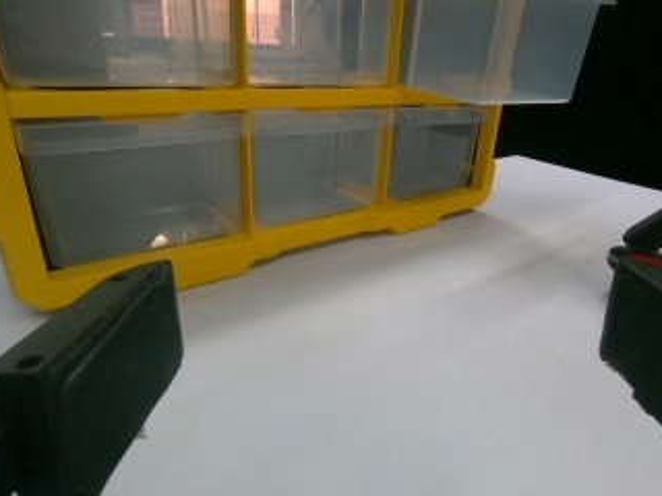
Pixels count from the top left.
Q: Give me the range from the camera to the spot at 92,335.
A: approximately 68 millimeters
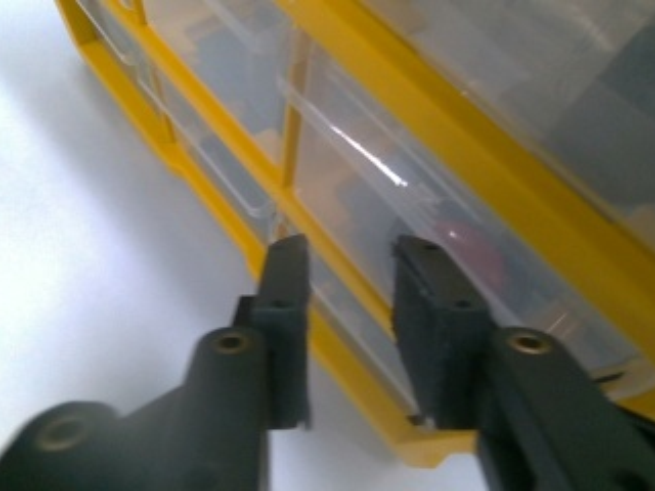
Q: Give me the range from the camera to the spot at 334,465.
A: approximately 255 millimeters
